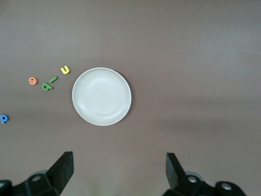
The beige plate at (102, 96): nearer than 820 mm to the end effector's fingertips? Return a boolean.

True

